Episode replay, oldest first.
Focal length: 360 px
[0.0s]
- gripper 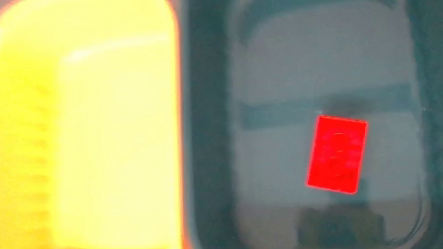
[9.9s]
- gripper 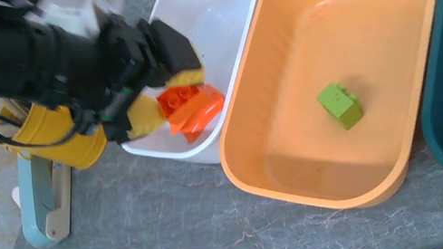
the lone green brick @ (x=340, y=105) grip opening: 2.6 cm.
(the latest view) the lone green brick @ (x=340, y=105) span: 4.2 cm.
